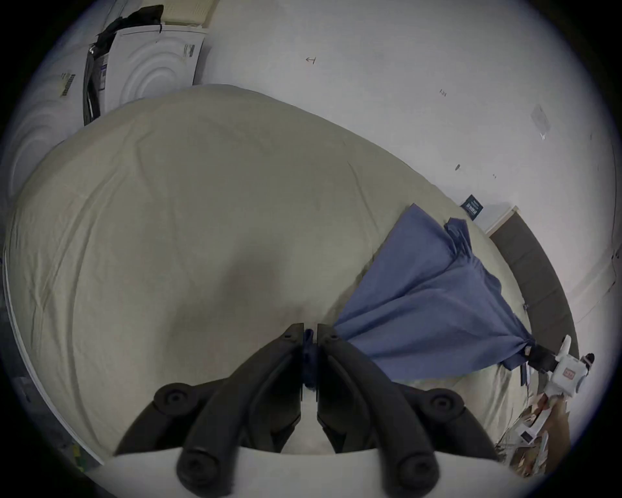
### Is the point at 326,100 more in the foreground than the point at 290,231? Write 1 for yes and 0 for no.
0

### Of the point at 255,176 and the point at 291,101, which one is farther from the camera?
The point at 291,101

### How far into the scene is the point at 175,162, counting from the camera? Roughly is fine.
192 millimetres

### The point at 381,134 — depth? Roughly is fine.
773 millimetres

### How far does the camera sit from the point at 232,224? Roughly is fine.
176 millimetres

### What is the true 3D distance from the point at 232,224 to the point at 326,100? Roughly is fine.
897 millimetres

